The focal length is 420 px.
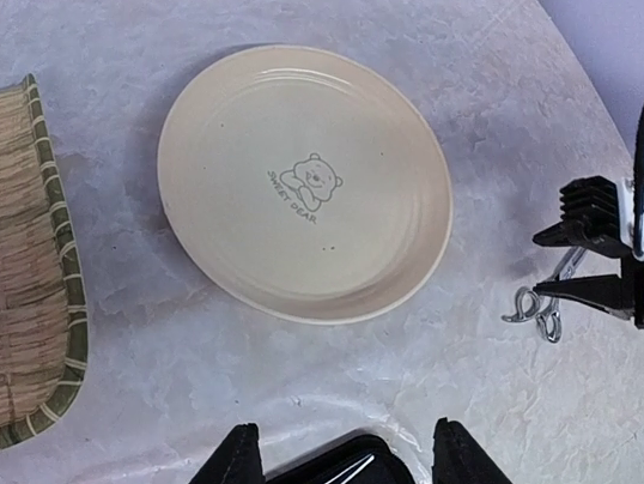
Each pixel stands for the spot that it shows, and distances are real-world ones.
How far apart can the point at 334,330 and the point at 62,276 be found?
0.533 ft

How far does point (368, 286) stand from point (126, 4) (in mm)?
294

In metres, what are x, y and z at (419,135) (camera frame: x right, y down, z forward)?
(0.073, -0.080, 0.307)

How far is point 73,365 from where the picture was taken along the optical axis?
17.3cm

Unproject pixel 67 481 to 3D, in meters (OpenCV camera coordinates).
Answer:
(-0.143, 0.133, 0.180)

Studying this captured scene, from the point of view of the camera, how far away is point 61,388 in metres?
0.168

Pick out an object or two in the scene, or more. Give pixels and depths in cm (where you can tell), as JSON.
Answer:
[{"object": "rings", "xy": [534, 308]}, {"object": "plate", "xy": [304, 180], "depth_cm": 28.2}, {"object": "tray", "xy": [12, 268], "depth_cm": 19.5}]

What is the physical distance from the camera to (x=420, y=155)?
30.8cm

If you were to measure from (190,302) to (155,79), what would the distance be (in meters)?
0.161

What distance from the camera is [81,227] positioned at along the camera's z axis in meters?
0.227

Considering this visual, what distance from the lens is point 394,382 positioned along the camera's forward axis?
0.263 meters

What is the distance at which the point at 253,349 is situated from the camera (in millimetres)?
241

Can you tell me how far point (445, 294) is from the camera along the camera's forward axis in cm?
29.7

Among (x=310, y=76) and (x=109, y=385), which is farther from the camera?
(x=310, y=76)

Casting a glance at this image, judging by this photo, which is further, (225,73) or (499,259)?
(499,259)

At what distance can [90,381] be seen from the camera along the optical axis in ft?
0.667

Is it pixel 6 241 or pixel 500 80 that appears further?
pixel 500 80

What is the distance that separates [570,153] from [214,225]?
39.2 centimetres
